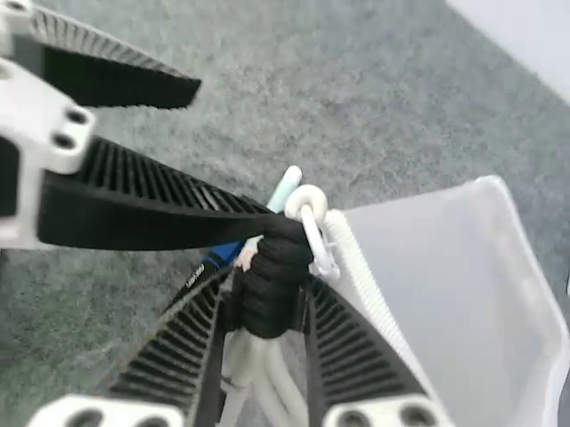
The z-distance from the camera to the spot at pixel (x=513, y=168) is 13.3 in.
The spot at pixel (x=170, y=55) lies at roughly 12.5 in from the camera.
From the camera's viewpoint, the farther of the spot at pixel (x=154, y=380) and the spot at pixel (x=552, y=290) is the spot at pixel (x=552, y=290).
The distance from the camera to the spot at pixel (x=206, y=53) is 12.7 in.
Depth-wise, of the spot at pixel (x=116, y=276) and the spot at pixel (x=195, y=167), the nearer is the spot at pixel (x=116, y=276).
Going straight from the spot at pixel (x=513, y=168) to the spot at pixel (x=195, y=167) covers 10.2 in.
